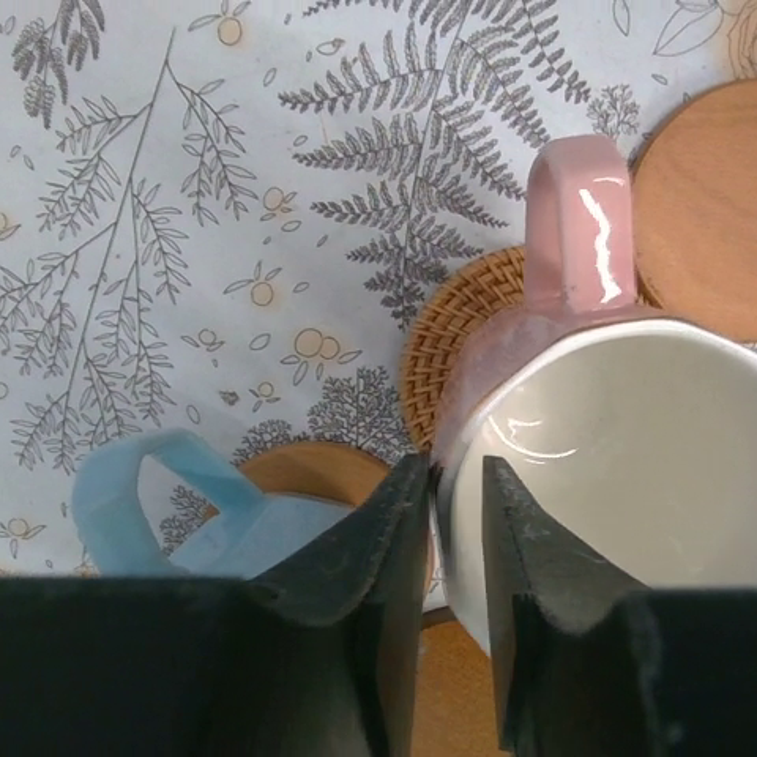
**Question:** How far are the fingers' ends from the light blue cup @ (262, 527)?
**Answer:** 3.2 inches.

**Question:** Is the tool tip left of the pink cup @ (653, 432)? (yes/no)
**Answer:** Yes.

**Question:** Tell me whether the jaws would still fall short of the pink cup @ (653, 432) once pushed 0.4 inches along their axis. (yes/no)
**Answer:** Yes.

**Question:** Is the small round woven rattan coaster @ (481, 290) less than 5.7 inches from where the fingers end? (yes/no)
**Answer:** Yes.

